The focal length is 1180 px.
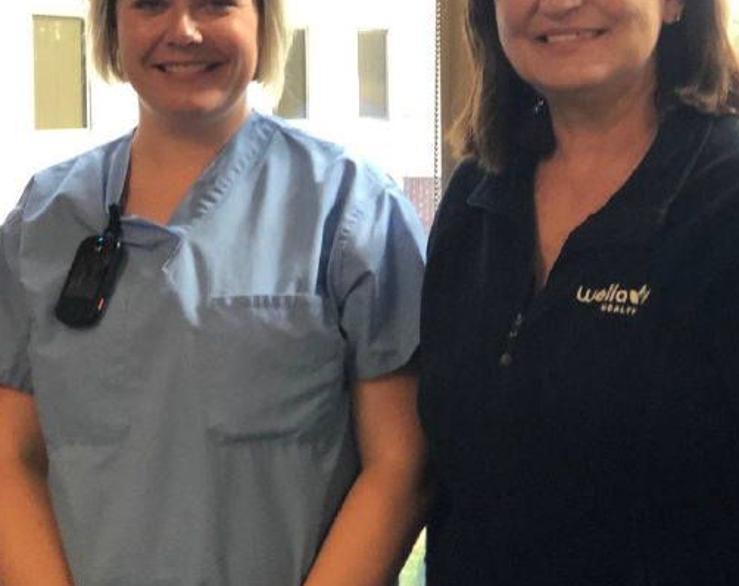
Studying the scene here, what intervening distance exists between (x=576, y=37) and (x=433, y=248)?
315mm

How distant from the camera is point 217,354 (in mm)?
1421

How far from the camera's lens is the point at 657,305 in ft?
4.30

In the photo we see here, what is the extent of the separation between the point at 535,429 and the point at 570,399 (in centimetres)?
5

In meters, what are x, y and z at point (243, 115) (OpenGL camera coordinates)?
(-0.17, 0.24, -1.57)

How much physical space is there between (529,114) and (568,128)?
0.28ft

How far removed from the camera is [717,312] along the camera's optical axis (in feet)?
4.24

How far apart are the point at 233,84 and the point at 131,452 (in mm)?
478

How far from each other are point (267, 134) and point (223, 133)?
66mm

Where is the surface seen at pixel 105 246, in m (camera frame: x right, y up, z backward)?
(-0.34, 0.06, -1.49)

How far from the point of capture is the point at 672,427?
1.30 m

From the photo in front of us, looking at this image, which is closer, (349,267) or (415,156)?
(349,267)

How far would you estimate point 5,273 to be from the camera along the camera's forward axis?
157 cm

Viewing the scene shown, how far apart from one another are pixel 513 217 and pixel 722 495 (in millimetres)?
391

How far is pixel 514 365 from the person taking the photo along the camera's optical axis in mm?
1370

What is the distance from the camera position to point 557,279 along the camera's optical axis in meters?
1.37

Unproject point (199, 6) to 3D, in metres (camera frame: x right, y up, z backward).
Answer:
(-0.21, 0.35, -1.43)

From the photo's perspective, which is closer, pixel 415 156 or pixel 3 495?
pixel 3 495

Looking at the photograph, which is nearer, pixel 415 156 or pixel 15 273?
pixel 15 273

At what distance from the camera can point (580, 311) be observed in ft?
4.42

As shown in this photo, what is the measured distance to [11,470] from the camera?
1.54 meters
